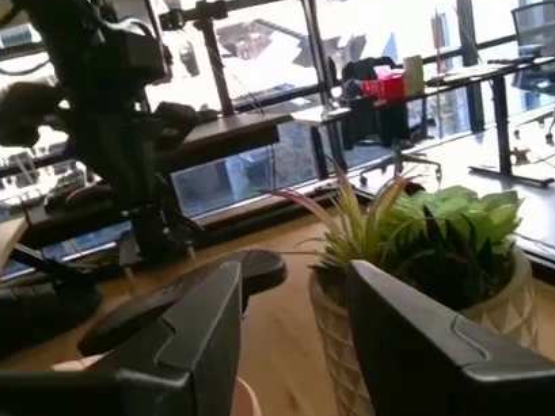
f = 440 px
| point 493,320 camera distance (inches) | 8.9 |
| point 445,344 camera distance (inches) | 2.6 |
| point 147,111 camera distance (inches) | 16.2 |
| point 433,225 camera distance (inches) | 9.5 |
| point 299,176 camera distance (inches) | 132.1 |
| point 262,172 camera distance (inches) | 129.9 |
